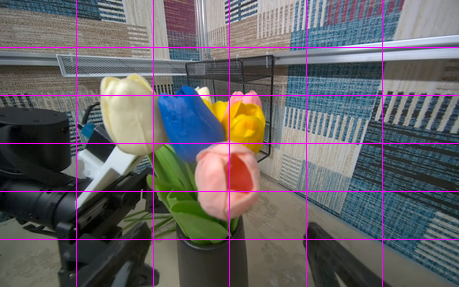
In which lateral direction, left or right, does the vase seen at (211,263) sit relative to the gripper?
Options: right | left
left

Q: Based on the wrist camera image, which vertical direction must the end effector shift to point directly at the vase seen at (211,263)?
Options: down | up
down

